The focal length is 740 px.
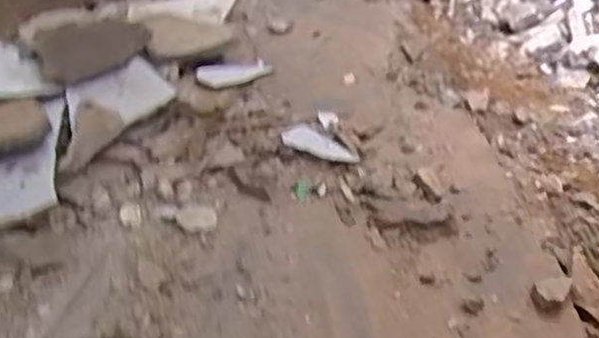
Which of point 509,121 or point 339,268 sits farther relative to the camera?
point 509,121

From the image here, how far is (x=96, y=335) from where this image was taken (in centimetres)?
63.9

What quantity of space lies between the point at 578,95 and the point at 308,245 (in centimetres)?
42.8

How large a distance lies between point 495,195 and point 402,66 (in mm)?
253

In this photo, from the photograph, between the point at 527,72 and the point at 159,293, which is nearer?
the point at 159,293

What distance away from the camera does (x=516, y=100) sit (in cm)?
90.6

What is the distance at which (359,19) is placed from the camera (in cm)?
104.1

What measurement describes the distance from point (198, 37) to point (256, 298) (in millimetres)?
400

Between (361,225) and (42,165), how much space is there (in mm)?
337

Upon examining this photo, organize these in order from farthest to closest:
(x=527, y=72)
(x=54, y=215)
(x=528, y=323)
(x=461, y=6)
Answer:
1. (x=461, y=6)
2. (x=527, y=72)
3. (x=54, y=215)
4. (x=528, y=323)

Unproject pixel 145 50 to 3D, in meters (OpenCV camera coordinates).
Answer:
(-0.191, -0.146, 0.917)

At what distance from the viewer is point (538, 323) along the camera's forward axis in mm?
649

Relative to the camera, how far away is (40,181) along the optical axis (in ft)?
2.485

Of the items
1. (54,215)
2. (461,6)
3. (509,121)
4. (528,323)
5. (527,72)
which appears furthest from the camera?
(461,6)

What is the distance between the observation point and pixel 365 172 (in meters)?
0.787

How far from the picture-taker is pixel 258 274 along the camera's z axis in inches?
27.40

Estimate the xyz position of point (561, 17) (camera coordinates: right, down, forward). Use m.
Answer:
(0.373, -0.216, 1.066)

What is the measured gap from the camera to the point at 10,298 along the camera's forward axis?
2.213 ft

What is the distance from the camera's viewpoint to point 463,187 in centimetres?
78.0

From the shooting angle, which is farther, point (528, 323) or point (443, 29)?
point (443, 29)

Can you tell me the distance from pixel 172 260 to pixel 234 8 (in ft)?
1.418

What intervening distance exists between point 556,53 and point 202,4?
48.1 cm

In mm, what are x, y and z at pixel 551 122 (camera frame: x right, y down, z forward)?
(292, -54, 869)
